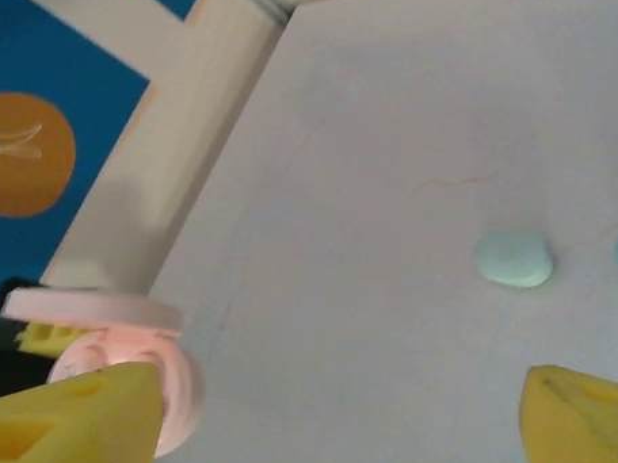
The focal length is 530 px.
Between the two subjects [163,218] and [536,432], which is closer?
[536,432]

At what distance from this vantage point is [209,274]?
2.327 ft

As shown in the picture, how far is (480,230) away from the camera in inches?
17.89

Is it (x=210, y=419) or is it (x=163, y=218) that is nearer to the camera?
(x=210, y=419)

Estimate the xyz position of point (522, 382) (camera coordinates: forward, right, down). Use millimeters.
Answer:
(380, 153, 108)

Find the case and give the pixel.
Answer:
(167, 394)

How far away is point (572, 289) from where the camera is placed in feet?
1.25

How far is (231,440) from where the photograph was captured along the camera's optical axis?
0.56 m

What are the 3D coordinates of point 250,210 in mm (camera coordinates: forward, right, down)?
(707, -77, -28)

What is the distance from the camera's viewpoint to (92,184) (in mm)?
774

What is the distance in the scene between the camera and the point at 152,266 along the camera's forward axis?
85.3cm

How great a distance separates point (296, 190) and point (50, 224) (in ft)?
1.16

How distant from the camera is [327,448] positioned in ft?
1.55

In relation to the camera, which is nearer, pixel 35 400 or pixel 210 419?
pixel 35 400

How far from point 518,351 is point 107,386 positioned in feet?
1.20

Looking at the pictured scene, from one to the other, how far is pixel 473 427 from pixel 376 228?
0.705 feet

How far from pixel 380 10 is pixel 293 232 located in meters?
0.33

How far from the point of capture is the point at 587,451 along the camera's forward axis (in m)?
0.07
